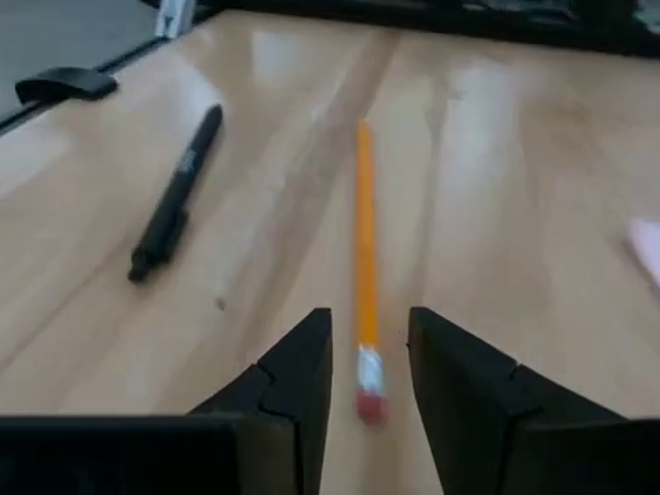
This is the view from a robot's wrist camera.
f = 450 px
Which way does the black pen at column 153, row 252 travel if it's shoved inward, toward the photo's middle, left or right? Right.
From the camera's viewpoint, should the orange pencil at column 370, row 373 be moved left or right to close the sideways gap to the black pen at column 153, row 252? Left.
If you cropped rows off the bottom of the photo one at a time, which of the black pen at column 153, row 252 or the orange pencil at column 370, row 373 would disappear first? The orange pencil.
